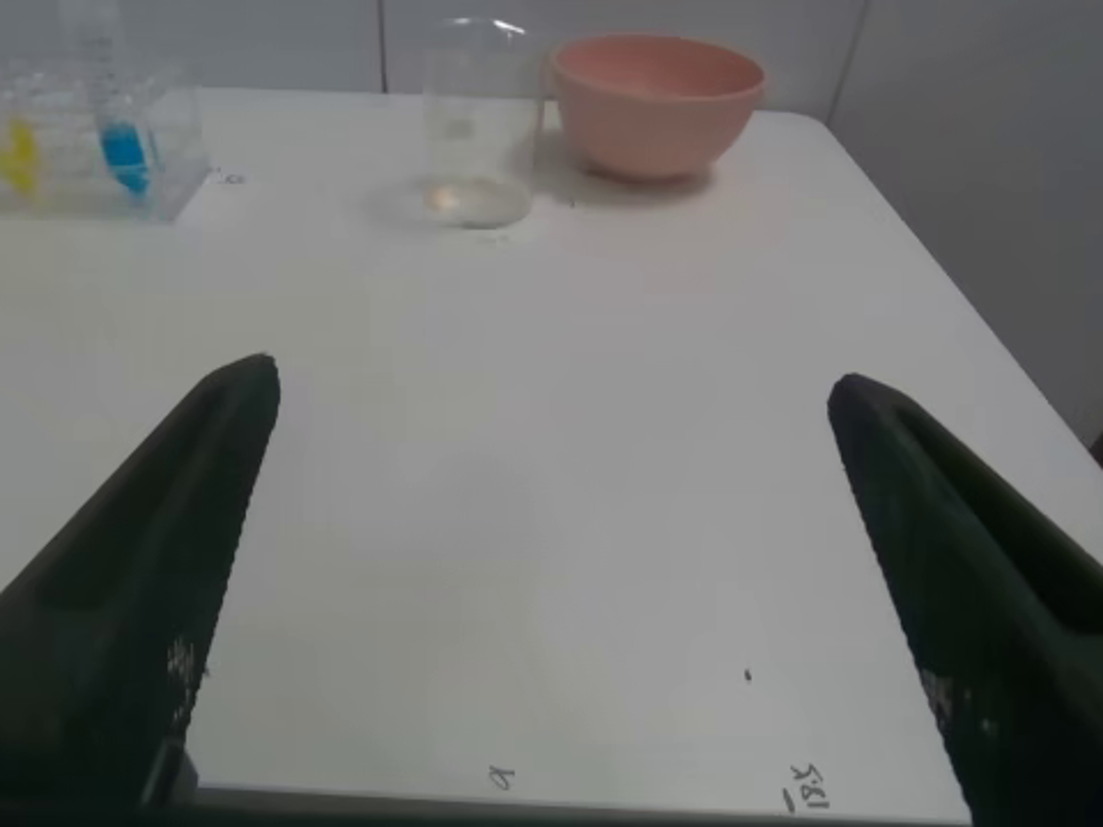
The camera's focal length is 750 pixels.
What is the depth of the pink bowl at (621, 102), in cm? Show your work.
Real size ≈ 12.6 cm
Edge pixels: (559, 107), (754, 107)
Size in pixels = 754 − 559 = 195 px
Distance = focal length × real size / size in pixels = 750 × 12.6 / 195 = 48.5 cm
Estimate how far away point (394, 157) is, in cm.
55.8
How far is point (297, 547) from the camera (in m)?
0.280
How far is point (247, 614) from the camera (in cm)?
25.7
